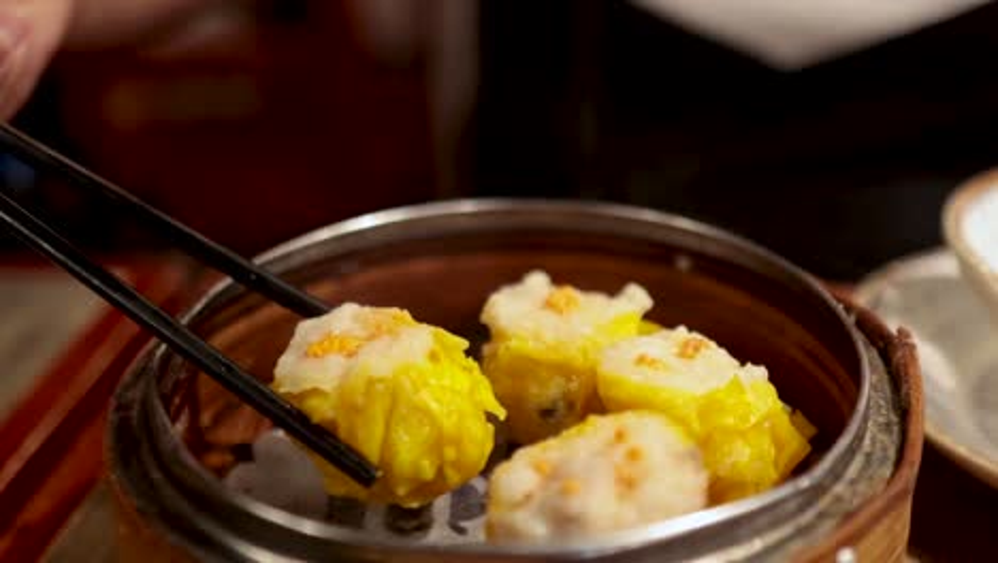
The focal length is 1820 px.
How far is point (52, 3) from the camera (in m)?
0.40
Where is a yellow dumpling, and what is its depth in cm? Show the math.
Position in the image: (391, 399)
Opposite edges: (297, 327), (480, 470)
Apparent size = sqrt((480 - 297)**2 + (470 - 327)**2) = 232 px
True size ~ 4.3 cm
Distance = focal length * true size / apparent size = 1820 * 4.3 / 232 = 33.7 cm
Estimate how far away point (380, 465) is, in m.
0.34
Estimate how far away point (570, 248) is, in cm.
41.9
